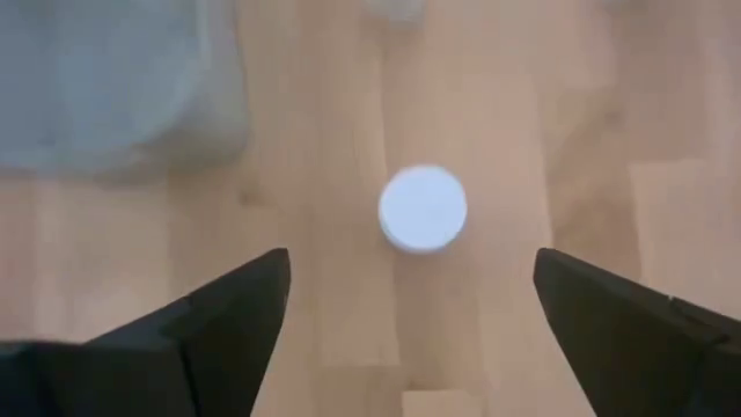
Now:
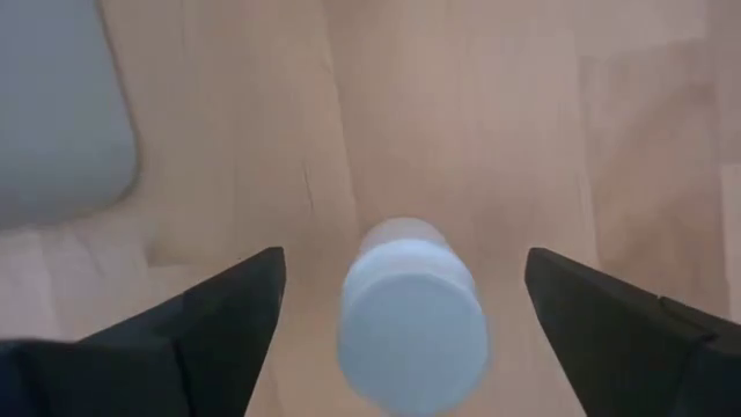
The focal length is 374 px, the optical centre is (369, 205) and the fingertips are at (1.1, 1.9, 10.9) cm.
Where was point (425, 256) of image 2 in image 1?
[438, 179]
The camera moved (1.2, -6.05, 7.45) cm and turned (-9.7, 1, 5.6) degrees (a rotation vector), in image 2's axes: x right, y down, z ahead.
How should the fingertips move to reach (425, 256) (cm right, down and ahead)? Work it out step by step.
Match in image 1: (438, 179)
Lens distortion: small
Corrected for the turn = (438, 179) rotated by (9.7, -1, -5.6) degrees = (427, 108)
Disparity in y = 108 − 256 = -148 px
Pixels from centre = 108 − 205 = -97 px
Depth = (focal length × move down − pixels from centre × move ahead) ÷ disparity = (374 × (-6.05) − (-97) × 7.45) ÷ (-148) = (-2262.7 − (-722.65)) ÷ (-148) = -1540.05 ÷ (-148) = 10.4 cm
Right of the camera = (x − centre x) × depth ÷ focal length = (425 − 369) × 10.4 ÷ 374 = 1.6 cm
Down from the camera = (y − centre y) × depth ÷ focal length = (256 − 205) × 10.4 ÷ 374 = 1.4 cm
Offset = (right, down, depth) − fingertips = (1.6, 1.4, 10.4) − (1.1, 1.9, 10.9) = (0.5, -0.5, -0.5) cm
Would closing now pinch that exact spot? yes
